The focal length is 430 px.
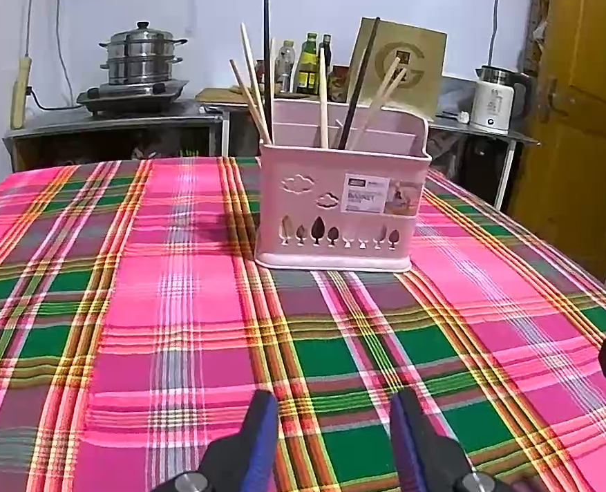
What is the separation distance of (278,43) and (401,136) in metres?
1.404

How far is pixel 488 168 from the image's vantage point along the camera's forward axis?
5.387ft

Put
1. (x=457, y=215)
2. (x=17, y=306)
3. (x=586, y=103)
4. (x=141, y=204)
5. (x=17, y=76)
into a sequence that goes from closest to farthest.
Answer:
(x=17, y=306) → (x=141, y=204) → (x=457, y=215) → (x=17, y=76) → (x=586, y=103)

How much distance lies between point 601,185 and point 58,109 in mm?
2326

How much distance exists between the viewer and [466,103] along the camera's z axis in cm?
153.2

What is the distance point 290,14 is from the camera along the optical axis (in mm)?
1531

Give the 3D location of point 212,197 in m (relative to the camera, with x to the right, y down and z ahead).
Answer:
(-0.115, -0.062, 0.533)

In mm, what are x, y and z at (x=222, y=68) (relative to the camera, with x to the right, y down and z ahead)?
(-330, -717, 1590)

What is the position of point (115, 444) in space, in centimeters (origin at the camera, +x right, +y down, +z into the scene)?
(-10.3, 10.2, 19.3)

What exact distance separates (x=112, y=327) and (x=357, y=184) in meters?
0.225

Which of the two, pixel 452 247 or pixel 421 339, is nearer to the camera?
pixel 421 339

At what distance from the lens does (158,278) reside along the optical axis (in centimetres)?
34.8

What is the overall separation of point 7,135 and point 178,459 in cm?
135.0

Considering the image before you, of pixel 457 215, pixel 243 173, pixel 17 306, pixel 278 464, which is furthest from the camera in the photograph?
pixel 243 173

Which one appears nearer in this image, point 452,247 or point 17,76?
point 452,247

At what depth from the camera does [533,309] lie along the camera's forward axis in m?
0.346

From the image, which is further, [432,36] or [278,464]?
[432,36]

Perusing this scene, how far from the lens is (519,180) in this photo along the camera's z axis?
1.519m

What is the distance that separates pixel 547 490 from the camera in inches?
6.94

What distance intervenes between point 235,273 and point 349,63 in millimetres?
1510

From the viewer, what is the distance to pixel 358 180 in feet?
1.157

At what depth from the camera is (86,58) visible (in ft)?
4.829

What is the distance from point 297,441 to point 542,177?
167.9cm
